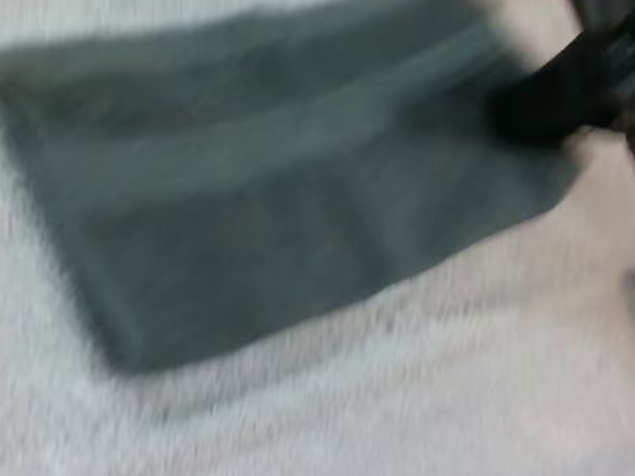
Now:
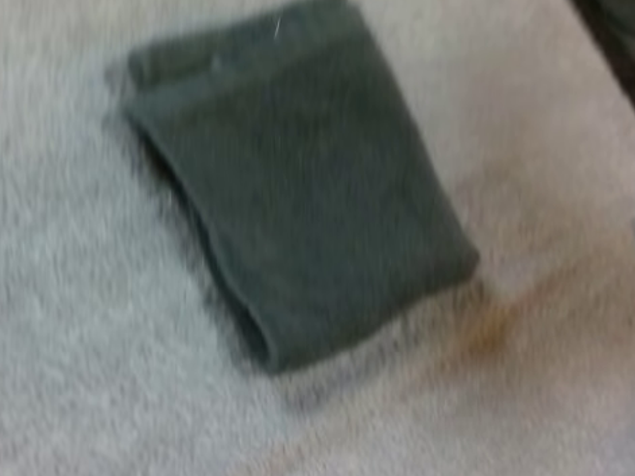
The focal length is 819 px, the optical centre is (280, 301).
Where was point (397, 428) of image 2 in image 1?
[368, 422]
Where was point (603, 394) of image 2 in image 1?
[564, 428]
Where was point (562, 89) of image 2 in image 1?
hidden
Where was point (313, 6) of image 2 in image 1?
[359, 4]
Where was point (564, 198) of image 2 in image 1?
[560, 236]
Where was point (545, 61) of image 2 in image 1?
hidden
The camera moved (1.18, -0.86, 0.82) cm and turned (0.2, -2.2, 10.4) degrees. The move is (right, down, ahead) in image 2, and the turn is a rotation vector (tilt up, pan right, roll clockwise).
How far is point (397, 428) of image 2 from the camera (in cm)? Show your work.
Match in image 1: (368, 422)
Lens distortion: small
Without the rotation = (368, 422) rotated by (-0.2, 2.2, -10.4) degrees = (421, 405)
Shift in x = 421 − 397 = 24 px
Pixels from centre = 421 − 280 = 141 px
Depth = (focal length × move right − pixels from centre × move ahead) / shift = (819 × 1.18 − 141 × 0.82) / 24 = (966.42 − 115.62) / 24 = 850.8 / 24 = 35.4 cm
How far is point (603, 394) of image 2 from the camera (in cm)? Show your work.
Match in image 1: (564, 428)
Lens distortion: small
Without the rotation = (564, 428) rotated by (-0.2, 2.2, -10.4) degrees = (619, 376)
Shift in y = 376 − 394 = -18 px
Pixels from centre = 376 − 301 = 75 px
Depth = (focal length × move down − pixels from centre × move ahead) / shift = (819 × (-0.86) − 75 × 0.82) / (-18) = (-704.34 − 61.5) / (-18) = -765.84 / (-18) = 42.5 cm
